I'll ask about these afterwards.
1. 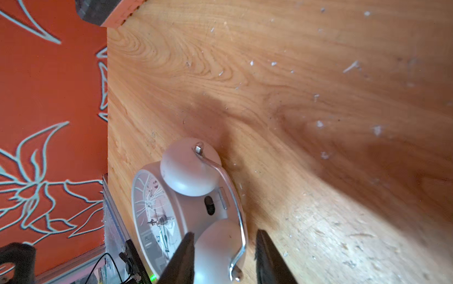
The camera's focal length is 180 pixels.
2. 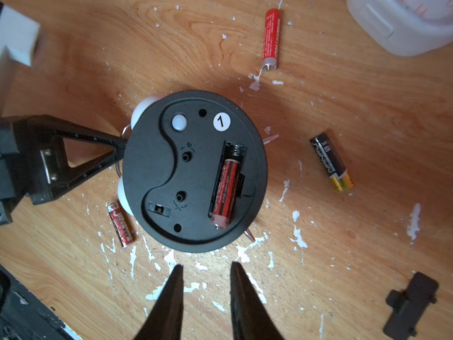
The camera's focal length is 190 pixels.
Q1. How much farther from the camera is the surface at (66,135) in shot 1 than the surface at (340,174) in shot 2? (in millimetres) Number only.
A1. 268

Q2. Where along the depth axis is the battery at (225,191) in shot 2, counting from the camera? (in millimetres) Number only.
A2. 140

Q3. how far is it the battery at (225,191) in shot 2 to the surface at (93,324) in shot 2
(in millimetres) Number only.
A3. 250

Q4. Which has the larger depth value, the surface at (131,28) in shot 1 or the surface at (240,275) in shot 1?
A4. surface at (131,28) in shot 1

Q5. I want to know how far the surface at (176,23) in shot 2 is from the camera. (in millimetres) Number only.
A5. 202

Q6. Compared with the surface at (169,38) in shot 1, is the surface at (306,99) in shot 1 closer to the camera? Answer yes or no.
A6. yes

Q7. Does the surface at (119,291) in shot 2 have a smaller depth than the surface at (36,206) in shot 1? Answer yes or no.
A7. yes

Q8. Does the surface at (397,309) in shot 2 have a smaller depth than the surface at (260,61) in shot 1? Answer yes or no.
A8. no

